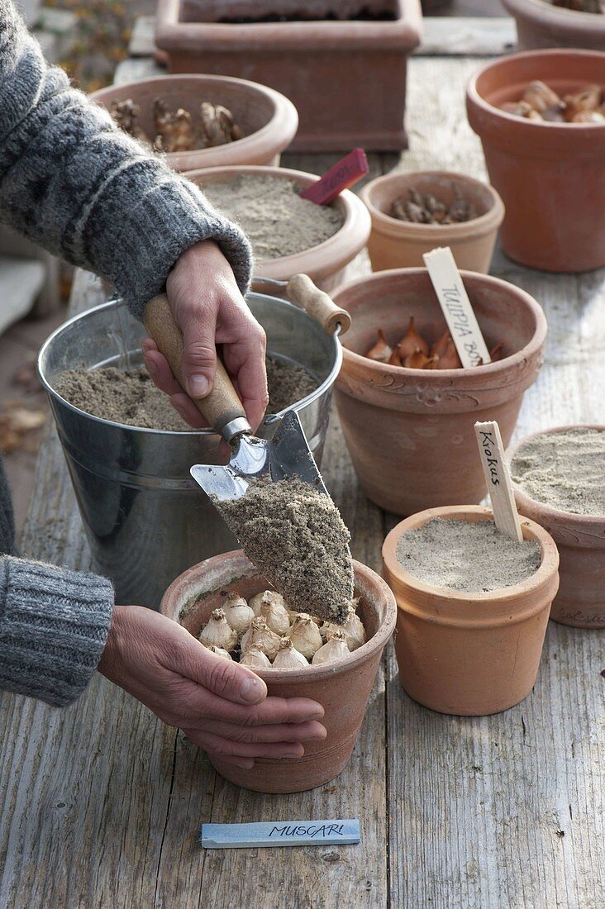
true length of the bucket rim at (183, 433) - 0.24 m
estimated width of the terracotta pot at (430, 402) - 0.22 m
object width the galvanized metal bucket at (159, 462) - 0.26 m
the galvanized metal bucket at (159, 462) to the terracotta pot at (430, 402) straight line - 0.25 m
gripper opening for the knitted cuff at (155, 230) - 0.12 m
